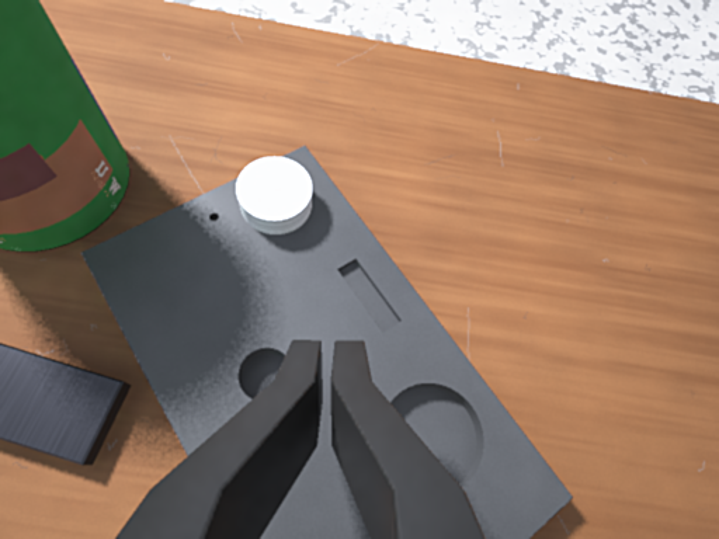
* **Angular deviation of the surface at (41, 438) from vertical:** 90 deg
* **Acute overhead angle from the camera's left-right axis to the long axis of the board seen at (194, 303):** 55 deg
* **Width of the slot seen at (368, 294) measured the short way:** 1.0 centimetres
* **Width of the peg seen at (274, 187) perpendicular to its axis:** 3.2 centimetres
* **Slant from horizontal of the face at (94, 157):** 90 deg
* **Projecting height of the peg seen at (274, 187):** 1.3 centimetres
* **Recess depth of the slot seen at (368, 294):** 0.4 centimetres
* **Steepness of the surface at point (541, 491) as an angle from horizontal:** 0 deg
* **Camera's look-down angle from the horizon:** 66 deg
